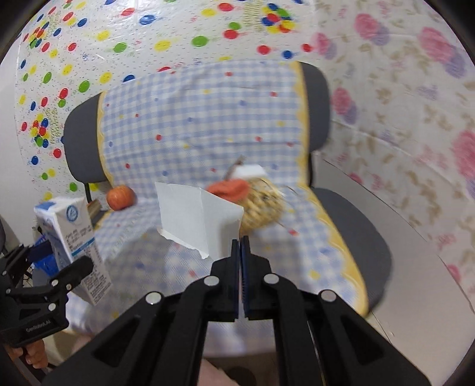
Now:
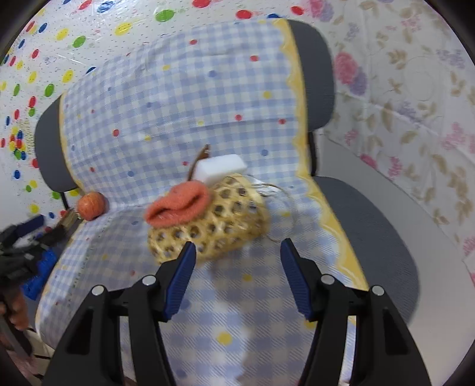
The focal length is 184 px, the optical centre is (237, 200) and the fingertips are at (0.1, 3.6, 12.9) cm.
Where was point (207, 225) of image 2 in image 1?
[246, 207]
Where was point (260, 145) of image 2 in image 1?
[272, 160]
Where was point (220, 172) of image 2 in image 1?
[251, 175]
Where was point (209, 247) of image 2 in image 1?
[246, 223]
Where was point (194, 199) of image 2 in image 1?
[240, 188]
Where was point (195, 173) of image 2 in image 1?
[232, 174]
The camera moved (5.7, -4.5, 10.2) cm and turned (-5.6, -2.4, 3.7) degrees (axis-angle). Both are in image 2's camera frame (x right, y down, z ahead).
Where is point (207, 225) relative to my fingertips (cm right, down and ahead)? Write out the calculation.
Same point in image 1: (246, 207)
Lens distortion: small
Without the rotation = (246, 207) rotated by (5.6, 2.4, -3.7) degrees = (254, 188)
Parallax in x = 254 - 207 = 47 px
Pixels from centre = 254 - 237 = 17 px
Depth = (focal length * move right - pixels from centre * move ahead) / parallax = (184 * 5.7 - 17 * 10.2) / 47 = (1048.8 - 173.4) / 47 = 875.4 / 47 = 18.6 cm
Right of the camera = (x - centre x) * depth / focal length = (207 - 237) * 18.6 / 184 = -3.0 cm
Down from the camera = (y - centre y) * depth / focal length = (225 - 200) * 18.6 / 184 = 2.5 cm
From the fingertips = (right, down, depth) - fingertips = (-3.0, 2.5, 18.6) - (0.1, 3.6, 12.9) = (-3.1, -1.1, 5.7) cm
Between the fingers? no
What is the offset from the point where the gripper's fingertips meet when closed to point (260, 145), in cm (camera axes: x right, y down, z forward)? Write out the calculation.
Same point in image 1: (272, 160)
Lens distortion: small
Without the rotation = (272, 160) rotated by (5.6, 2.4, -3.7) degrees = (278, 138)
Parallax in x = 278 - 260 = 18 px
Pixels from centre = 278 - 237 = 41 px
Depth = (focal length * move right - pixels from centre * move ahead) / parallax = (184 * 5.7 - 41 * 10.2) / 18 = (1048.8 - 418.2) / 18 = 630.6 / 18 = 35.0 cm
Right of the camera ~ 4.6 cm
Down from the camera ~ -11.0 cm
From the fingertips = (right, down, depth) - fingertips = (4.6, -11.0, 35.0) - (0.1, 3.6, 12.9) = (4.5, -14.6, 22.1) cm
Between the fingers? no
